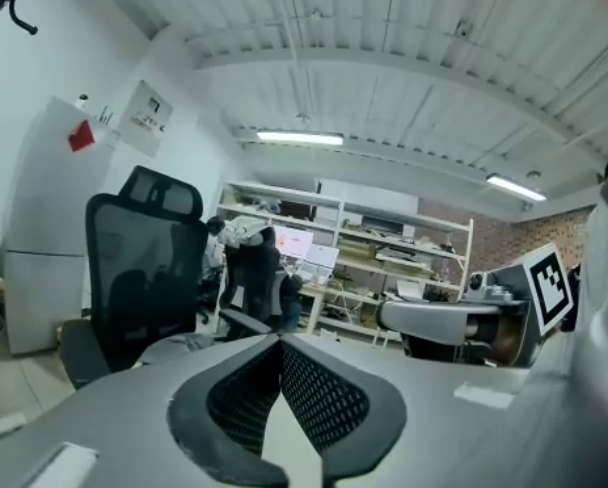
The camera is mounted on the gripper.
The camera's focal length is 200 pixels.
How far off is the point at (243, 290) from the point at (367, 319) in meters? Return JSON.
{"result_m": 1.98}
How far off is the point at (454, 205) from the point at (329, 91) in meters? Return JSON.
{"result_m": 2.87}
How far off is the point at (278, 78) from the point at (325, 197) in meters? Return JSON.
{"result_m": 1.61}
What's the z-distance of the point at (325, 197) from the camera in meters? Return JSON.
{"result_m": 2.69}
Depth estimate for the point at (329, 91), please. Use meters. Return JSON.
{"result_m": 1.90}
